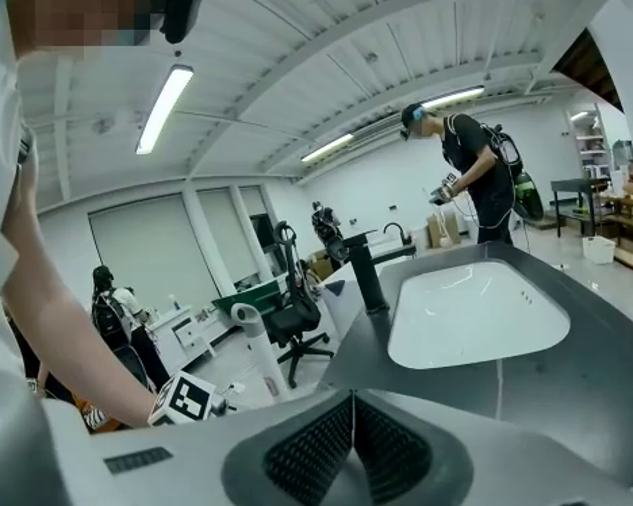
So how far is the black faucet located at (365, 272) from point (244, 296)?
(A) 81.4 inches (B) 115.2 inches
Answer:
(B) 115.2 inches
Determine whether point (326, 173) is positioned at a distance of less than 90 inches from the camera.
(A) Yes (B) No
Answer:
(B) No
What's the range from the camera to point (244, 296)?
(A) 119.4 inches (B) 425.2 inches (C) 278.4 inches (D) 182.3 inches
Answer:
(A) 119.4 inches
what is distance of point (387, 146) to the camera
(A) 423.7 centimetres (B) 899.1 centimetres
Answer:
(A) 423.7 centimetres
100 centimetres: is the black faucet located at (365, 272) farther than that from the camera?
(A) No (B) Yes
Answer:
(A) No
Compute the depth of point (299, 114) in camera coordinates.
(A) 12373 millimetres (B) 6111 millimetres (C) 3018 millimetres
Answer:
(C) 3018 millimetres
